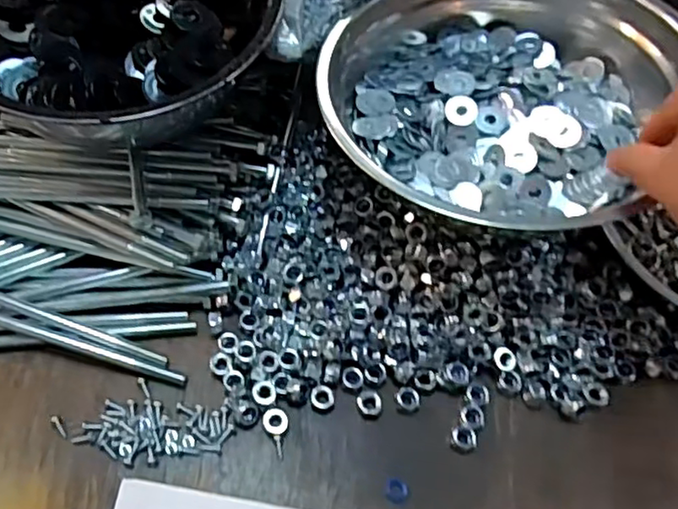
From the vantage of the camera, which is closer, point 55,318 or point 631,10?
point 55,318

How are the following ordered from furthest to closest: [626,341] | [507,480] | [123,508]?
[626,341]
[507,480]
[123,508]

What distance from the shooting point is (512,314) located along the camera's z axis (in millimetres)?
460

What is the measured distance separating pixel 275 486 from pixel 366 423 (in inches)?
2.92

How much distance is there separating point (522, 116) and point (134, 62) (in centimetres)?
27.5

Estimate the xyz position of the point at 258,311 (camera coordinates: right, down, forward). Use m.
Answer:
(-0.059, 0.041, 0.456)

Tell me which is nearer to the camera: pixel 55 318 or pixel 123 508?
pixel 123 508

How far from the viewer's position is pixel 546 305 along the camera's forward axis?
0.465 meters

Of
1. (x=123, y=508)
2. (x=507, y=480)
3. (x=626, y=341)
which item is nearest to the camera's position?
(x=123, y=508)

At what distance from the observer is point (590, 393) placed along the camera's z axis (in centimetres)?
45.9

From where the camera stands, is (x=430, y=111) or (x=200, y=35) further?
(x=430, y=111)

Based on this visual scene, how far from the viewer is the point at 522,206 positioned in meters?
0.435

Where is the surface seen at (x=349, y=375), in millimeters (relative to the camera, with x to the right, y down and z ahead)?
(6, 84, 444)

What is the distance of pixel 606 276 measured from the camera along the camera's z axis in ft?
1.594

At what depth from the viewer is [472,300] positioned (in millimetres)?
457

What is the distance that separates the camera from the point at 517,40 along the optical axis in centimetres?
52.2

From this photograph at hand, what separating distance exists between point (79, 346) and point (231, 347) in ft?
0.360

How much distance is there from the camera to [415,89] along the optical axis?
49.2 centimetres

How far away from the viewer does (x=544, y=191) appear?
43.8cm

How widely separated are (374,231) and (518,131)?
0.122m

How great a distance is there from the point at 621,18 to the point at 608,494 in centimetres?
32.9

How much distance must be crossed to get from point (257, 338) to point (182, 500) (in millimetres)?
118

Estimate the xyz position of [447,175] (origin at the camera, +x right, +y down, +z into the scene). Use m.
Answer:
(0.073, -0.055, 0.452)
